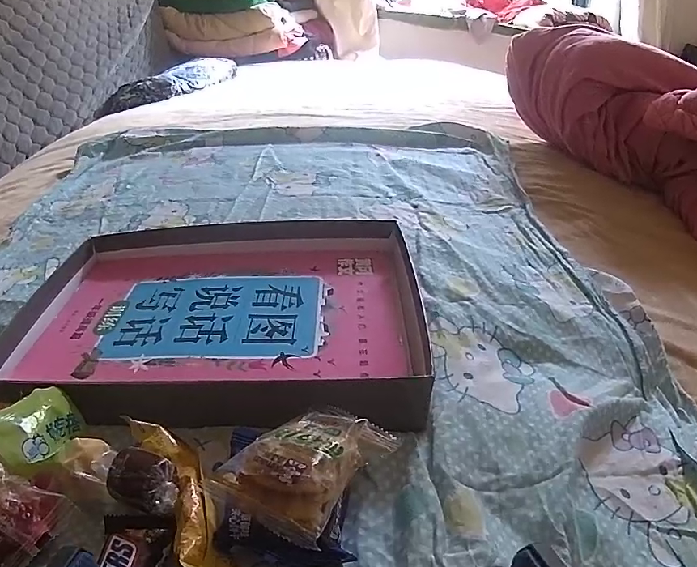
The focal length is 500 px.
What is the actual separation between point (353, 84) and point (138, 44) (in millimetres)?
781

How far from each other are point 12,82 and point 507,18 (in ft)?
9.691

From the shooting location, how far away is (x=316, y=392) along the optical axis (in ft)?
0.857

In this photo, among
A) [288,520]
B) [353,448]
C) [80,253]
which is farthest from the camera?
[80,253]

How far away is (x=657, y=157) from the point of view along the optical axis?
26.48 inches

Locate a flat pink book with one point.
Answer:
[226, 324]

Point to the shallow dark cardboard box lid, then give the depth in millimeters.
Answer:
(399, 397), 264 millimeters

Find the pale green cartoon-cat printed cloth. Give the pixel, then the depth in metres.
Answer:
(517, 487), 0.235 metres

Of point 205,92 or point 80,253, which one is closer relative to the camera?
point 80,253

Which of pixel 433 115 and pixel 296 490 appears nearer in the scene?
pixel 296 490

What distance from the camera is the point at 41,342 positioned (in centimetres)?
33.8

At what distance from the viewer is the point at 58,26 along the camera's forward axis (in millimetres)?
1018

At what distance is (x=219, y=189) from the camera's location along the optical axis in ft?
2.025

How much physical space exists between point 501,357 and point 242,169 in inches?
18.34

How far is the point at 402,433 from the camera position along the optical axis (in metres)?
0.272

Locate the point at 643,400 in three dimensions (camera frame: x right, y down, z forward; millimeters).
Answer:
(208, 69, 299)

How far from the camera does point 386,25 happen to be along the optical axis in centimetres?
262.5

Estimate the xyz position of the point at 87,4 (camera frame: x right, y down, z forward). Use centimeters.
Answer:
(-70.8, -87.2, 114.6)

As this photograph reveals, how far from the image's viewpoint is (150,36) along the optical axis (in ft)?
5.152

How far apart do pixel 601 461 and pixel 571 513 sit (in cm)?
6.1

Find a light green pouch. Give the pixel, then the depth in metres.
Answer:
(36,438), 0.201 metres
